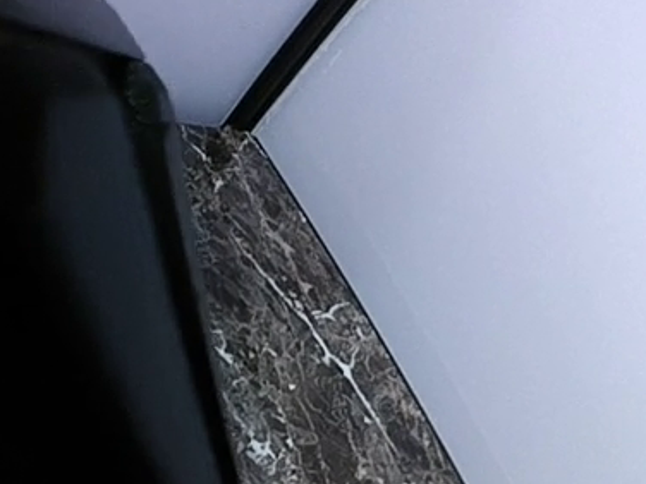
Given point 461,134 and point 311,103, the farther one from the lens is point 311,103.
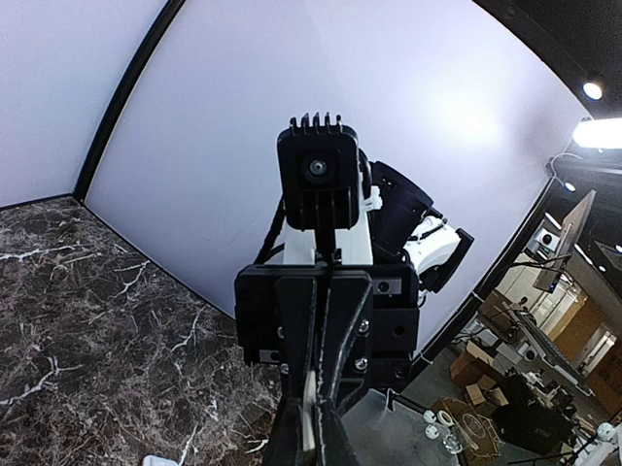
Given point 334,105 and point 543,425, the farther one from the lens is point 543,425.
